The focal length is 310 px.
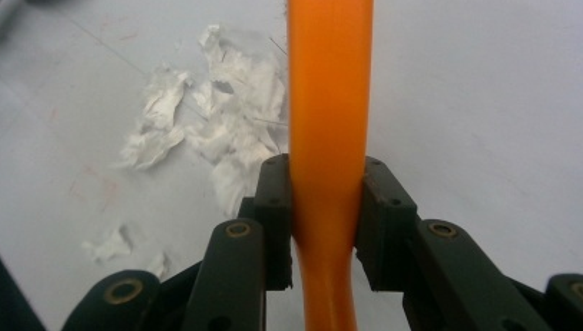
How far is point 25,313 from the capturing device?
24.6 cm

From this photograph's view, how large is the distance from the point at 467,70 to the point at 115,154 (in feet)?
0.886

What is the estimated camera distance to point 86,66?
0.963 feet

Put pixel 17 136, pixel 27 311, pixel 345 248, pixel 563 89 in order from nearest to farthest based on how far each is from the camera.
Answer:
pixel 345 248 → pixel 563 89 → pixel 27 311 → pixel 17 136

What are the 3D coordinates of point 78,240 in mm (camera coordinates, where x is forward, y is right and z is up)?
(248, -170, -60)

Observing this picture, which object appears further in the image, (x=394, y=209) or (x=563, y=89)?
(x=563, y=89)

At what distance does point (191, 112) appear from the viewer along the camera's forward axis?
0.247 metres

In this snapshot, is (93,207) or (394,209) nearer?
(394,209)

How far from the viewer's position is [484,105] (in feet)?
0.612

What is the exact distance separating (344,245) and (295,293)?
0.378ft

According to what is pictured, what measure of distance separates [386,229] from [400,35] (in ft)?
0.591

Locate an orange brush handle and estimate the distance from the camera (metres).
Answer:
(330,135), 0.084 metres

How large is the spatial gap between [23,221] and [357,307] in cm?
28.6

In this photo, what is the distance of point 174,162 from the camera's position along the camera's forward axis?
239mm

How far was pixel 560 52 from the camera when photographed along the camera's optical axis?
0.595 feet

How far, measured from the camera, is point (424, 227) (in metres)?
0.073

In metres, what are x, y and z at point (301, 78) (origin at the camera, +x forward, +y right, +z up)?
(0.082, 0.003, 0.023)

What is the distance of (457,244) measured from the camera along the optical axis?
66 millimetres
